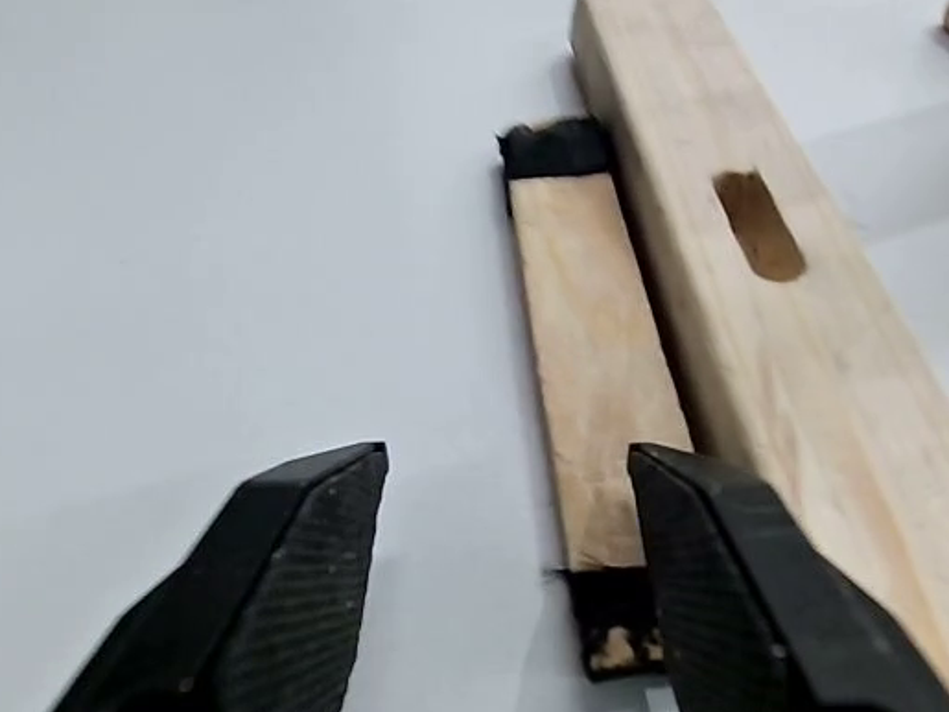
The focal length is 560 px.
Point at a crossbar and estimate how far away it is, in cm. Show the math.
Position in the image: (592, 338)
Opposite edges: (540, 405), (675, 386)
Apparent size = √((675 − 540)² + (405 − 386)²) = 136 px
True size ≈ 2.9 cm
Depth = focal length × true size / apparent size = 560 × 2.9 / 136 = 11.9 cm
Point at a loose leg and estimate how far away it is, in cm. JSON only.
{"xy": [785, 327], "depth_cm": 11.2}
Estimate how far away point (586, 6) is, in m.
0.175
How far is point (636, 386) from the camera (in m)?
0.118
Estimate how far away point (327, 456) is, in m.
0.087
